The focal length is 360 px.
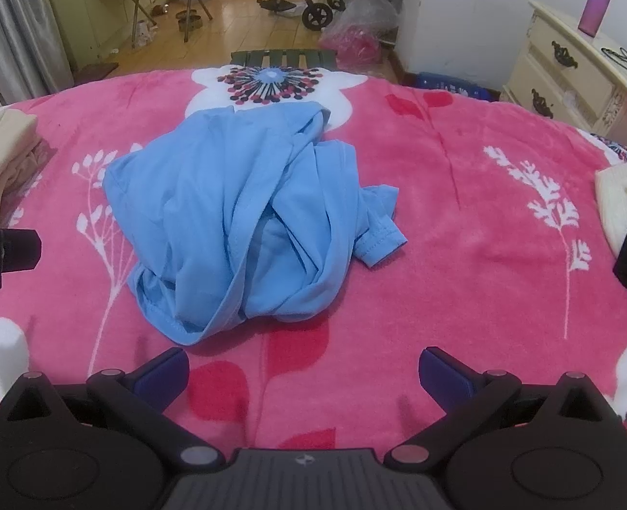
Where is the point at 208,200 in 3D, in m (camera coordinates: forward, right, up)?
(0.219, -0.066, 0.034)

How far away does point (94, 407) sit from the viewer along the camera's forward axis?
0.073 m

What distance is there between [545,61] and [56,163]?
1.223 meters

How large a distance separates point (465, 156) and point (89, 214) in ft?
1.313

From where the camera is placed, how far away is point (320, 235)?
24.3 centimetres

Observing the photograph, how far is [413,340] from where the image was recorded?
257 mm

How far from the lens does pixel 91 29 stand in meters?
1.307

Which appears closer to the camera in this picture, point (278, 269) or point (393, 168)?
point (278, 269)

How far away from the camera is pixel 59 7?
1.056 m

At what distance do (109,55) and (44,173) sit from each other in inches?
68.33

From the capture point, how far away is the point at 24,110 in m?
0.410

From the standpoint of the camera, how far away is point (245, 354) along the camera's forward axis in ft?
0.810

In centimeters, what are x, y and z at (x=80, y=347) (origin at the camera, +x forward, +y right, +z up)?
(24.0, -18.8, -7.3)

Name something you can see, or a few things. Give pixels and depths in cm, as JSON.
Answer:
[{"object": "pink floral fleece blanket", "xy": [478, 233], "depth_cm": 31.3}, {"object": "crumpled light-blue cotton shirt", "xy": [241, 218], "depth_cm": 21.8}]

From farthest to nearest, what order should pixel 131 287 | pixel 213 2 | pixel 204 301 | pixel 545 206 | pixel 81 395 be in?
pixel 213 2 > pixel 545 206 > pixel 131 287 > pixel 204 301 > pixel 81 395

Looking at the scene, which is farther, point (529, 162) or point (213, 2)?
point (213, 2)

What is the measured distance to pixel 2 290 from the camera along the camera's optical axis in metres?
0.253

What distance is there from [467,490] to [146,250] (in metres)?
0.247
